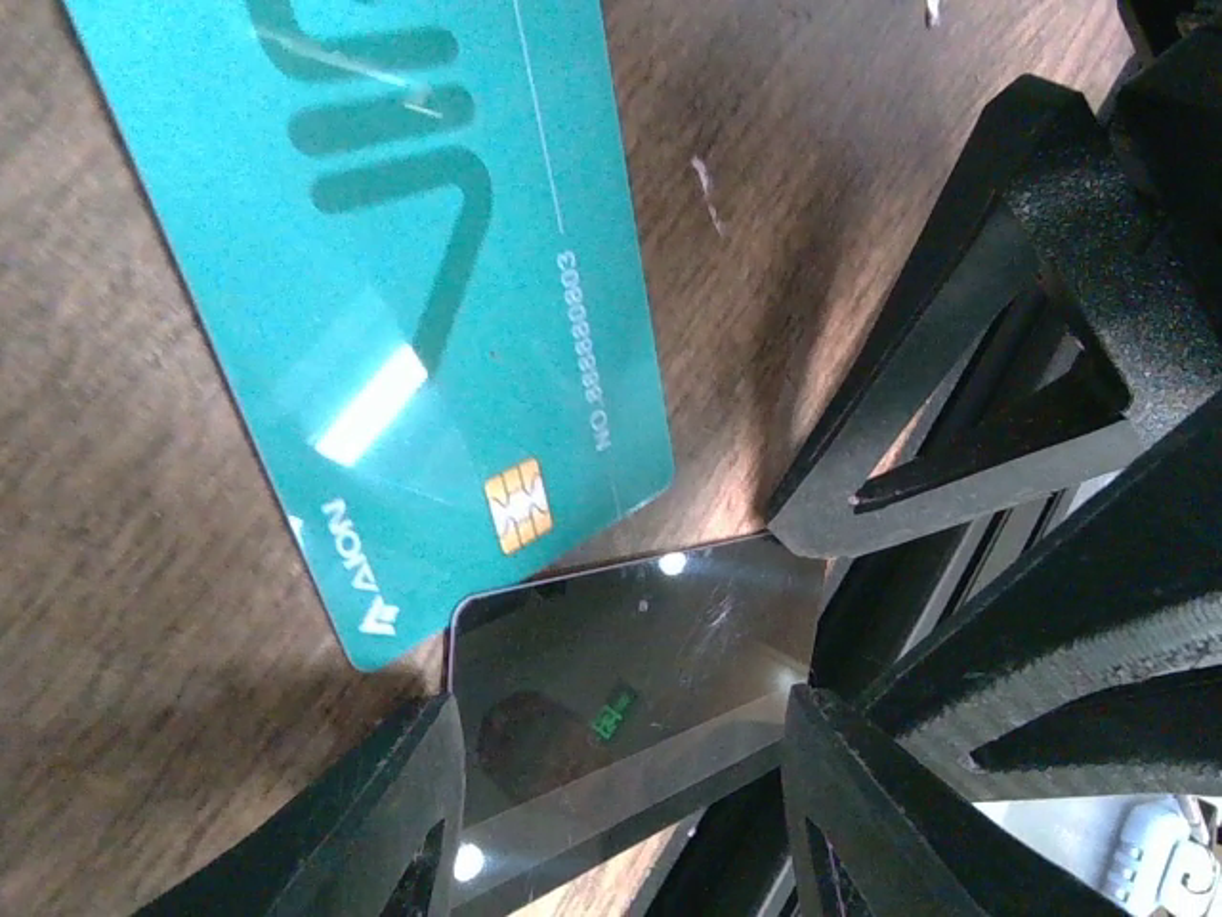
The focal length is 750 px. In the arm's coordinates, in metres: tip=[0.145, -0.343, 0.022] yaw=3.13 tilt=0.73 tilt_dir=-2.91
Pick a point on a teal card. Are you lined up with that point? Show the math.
Teal card: at (401, 270)
Spot straight below the gripper: (546, 683)
Error right in the image ≈ -0.017 m
Error up in the image ≈ 0.058 m
Image right, in the arm's axes = (cos(yaw), sin(yaw)) = (cos(3.13), sin(3.13)) = (-1.000, 0.012)
Image up, in the arm's axes = (-sin(yaw), cos(yaw)) = (-0.012, -1.000)
Move = error right * image right + error up * image up = -0.017 * (-1.000, 0.012) + 0.058 * (-0.012, -1.000) = (0.016, -0.058) m
Goal = tip + move = (0.145, -0.343) + (0.016, -0.058) = (0.161, -0.401) m
Length of the move = sqrt(0.016^2 + (-0.058)^2) = 0.060 m
Lined up (within 0.02 m)? 0.060 >= 0.02, so no
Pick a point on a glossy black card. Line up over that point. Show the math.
Glossy black card: at (613, 667)
Spot straight below the gripper: (546, 683)
Error right in the image ≈ 0.013 m
Error up in the image ≈ -0.003 m
Image right, in the arm's axes = (cos(yaw), sin(yaw)) = (cos(3.13), sin(3.13)) = (-1.000, 0.012)
Image up, in the arm's axes = (-sin(yaw), cos(yaw)) = (-0.012, -1.000)
Move = error right * image right + error up * image up = 0.013 * (-1.000, 0.012) + (-0.003) * (-0.012, -1.000) = (-0.013, 0.003) m
Goal = tip + move = (0.145, -0.343) + (-0.013, 0.003) = (0.132, -0.340) m
Length of the move = sqrt((-0.013)^2 + 0.003^2) = 0.013 m
Lined up to begin with (within 0.02 m)? 0.013 < 0.02, so yes
